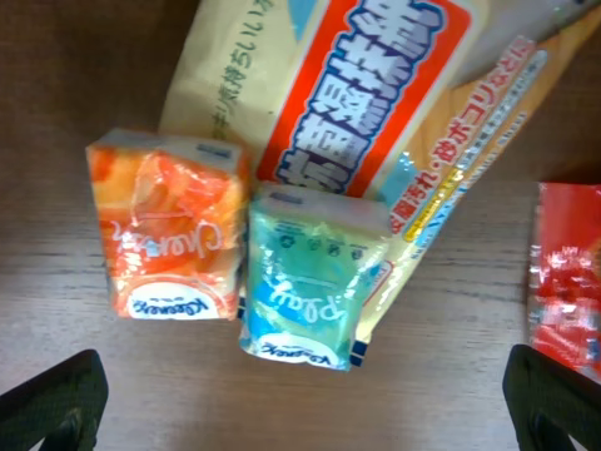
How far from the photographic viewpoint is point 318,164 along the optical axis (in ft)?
0.52

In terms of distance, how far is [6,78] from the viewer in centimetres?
17.9

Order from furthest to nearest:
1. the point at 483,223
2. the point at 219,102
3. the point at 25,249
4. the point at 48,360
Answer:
the point at 48,360, the point at 25,249, the point at 483,223, the point at 219,102

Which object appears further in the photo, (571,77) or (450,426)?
(450,426)

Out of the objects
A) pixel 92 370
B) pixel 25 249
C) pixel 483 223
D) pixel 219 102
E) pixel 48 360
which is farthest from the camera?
pixel 48 360

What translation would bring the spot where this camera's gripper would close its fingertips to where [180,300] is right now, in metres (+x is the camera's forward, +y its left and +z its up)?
(0.067, 0.048, 0.004)

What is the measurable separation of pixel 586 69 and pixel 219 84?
146mm

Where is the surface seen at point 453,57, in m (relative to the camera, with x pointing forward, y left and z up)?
(0.130, -0.049, 0.054)

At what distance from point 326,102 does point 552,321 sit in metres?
0.17

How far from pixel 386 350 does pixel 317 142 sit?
5.32 inches

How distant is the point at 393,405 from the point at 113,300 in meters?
0.18

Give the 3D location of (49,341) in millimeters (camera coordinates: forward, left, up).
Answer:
(245, 150, -69)

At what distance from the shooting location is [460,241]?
19.8cm

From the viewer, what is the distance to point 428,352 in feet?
0.75

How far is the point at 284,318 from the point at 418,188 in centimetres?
7.2

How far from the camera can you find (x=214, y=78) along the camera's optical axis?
147 millimetres

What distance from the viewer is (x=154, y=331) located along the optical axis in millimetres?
236

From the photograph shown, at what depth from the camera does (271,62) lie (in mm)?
140

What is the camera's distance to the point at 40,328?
24.1cm

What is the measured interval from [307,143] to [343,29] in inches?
1.62

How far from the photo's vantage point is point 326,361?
169 millimetres

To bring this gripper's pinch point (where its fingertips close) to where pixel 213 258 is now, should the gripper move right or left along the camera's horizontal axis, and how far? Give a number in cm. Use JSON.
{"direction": "left", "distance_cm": 3.4}

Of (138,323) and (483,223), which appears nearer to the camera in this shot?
(483,223)

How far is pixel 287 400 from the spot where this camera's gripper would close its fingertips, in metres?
0.17

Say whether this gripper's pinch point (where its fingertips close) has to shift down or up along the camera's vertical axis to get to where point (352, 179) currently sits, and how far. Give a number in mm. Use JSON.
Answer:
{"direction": "up", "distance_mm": 52}

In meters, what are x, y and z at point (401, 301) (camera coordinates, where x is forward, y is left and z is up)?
(0.215, -0.054, -0.040)

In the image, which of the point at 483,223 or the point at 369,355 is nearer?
the point at 483,223
